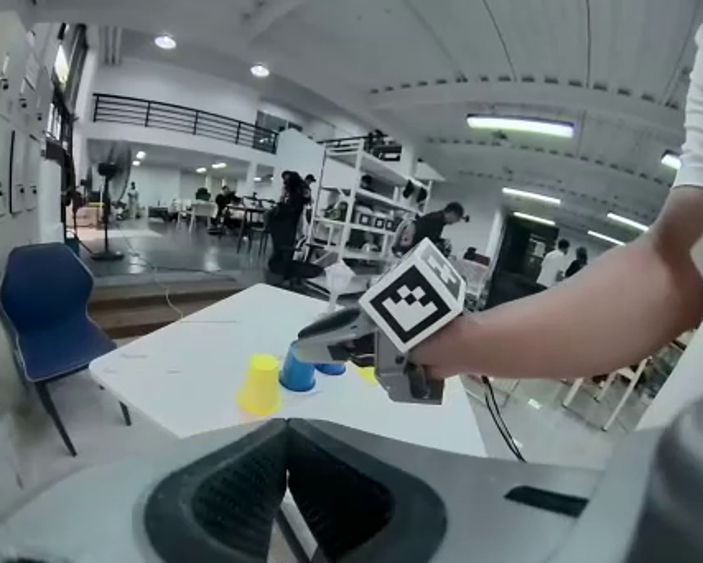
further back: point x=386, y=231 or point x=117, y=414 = Point x=386, y=231.
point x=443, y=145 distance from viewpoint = 442 cm.
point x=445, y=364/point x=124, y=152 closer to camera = Point x=445, y=364.
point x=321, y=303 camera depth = 89 cm.
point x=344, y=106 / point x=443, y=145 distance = 224 cm.
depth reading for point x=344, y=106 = 304 cm.
